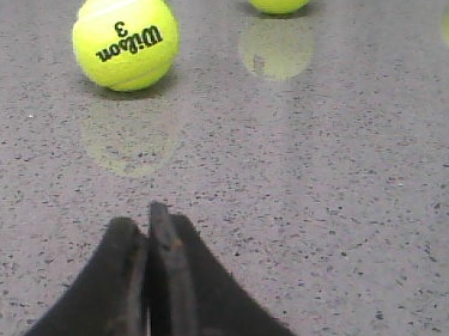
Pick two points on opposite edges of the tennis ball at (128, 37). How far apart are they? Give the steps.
Physical size ≈ 6.6 cm
Edge pixels: (72, 37), (177, 37)
Size in the image = 177 - 72 = 105 px
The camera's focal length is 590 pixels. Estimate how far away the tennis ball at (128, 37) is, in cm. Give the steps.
Depth = focal length · physical size / size in the image = 590 · 6.6 / 105 = 37.1 cm
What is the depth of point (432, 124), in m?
0.33
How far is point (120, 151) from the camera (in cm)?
31.7
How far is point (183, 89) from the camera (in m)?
0.39
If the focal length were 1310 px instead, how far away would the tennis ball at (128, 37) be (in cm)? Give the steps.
Depth = focal length · physical size / size in the image = 1310 · 6.6 / 105 = 82.3 cm
